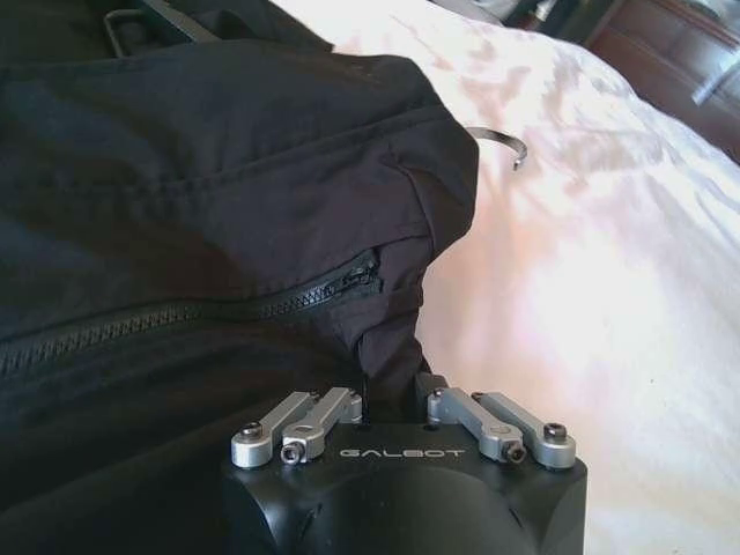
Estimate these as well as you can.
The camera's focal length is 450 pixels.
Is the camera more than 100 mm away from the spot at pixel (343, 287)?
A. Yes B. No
A. Yes
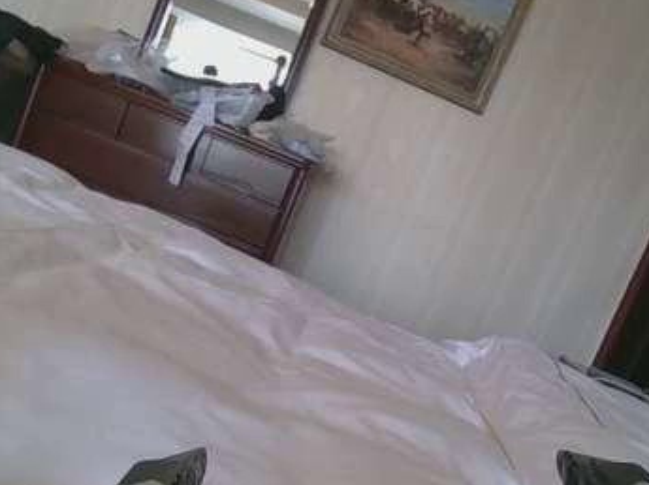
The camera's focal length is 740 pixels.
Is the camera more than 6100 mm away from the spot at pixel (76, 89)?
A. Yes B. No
B. No
